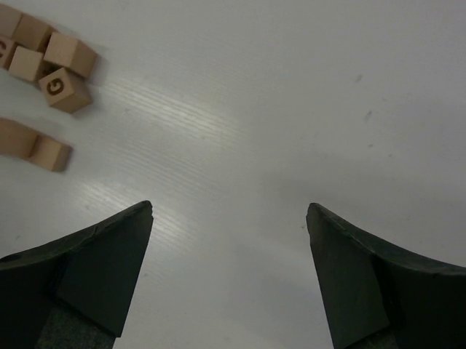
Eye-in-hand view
**Question:** Image question: is the plain light-tan wooden cube @ (33,33) up or down from the plain block @ (18,138)?
**Answer:** up

**Question:** To line up with the plain block @ (18,138), should the gripper sidestep left or right?
**Answer:** left

**Question:** Looking at this image, would you say the plain light-tan wooden cube @ (33,33) sits to the right of the gripper? Answer yes or no.
**Answer:** No

**Question:** If the gripper moves 2.6 inches forward, will its fingertips undershoot the plain block @ (18,138)? Answer yes or no.
**Answer:** Yes

